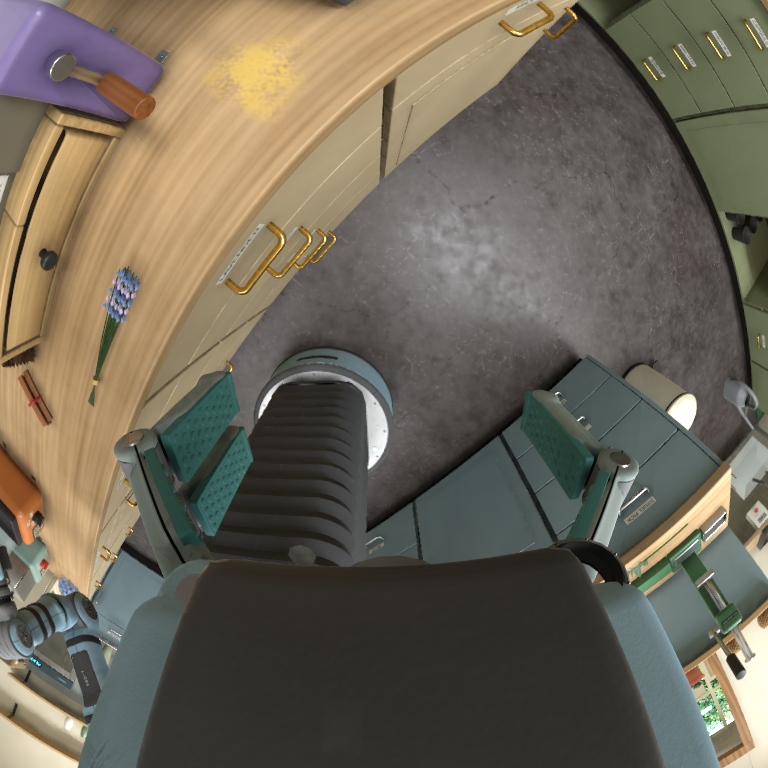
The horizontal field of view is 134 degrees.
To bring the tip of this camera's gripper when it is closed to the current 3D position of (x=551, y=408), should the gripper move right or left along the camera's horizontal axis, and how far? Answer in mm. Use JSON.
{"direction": "right", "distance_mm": 64}

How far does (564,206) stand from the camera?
0.999m

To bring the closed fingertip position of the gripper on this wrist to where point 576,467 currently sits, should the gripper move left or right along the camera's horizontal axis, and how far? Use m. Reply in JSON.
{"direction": "right", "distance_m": 0.062}

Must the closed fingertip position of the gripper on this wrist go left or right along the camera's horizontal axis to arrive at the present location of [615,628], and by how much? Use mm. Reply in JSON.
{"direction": "right", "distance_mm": 31}

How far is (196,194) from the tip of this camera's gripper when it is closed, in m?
0.288

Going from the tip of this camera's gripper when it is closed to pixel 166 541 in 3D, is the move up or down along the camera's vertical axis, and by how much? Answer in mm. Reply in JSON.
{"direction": "down", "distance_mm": 18}

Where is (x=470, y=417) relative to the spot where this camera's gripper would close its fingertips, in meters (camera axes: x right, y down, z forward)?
(0.375, 0.132, 1.250)

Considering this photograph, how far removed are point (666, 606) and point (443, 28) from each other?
1445mm

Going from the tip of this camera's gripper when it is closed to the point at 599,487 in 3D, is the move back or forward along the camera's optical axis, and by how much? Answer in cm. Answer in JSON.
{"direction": "back", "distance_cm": 5.8}

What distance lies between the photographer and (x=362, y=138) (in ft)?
1.239

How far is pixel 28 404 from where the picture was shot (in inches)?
12.16

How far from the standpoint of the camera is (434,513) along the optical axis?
1269 millimetres

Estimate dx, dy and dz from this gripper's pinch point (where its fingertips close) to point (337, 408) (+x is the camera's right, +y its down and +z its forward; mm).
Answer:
(-124, 53, 739)

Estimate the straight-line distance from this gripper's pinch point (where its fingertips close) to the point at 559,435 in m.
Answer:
0.069

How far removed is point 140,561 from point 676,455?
3279 mm

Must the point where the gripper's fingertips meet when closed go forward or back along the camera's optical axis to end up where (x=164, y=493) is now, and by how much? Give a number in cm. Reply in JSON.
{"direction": "back", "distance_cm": 7.4}

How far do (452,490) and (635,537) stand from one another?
2.563 feet

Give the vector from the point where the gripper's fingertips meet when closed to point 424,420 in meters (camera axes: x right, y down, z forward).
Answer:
(0.173, 0.143, 1.250)

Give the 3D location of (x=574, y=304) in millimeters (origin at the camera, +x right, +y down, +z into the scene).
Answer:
(786, -328, 1168)

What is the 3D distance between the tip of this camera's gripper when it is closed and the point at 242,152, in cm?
27.8
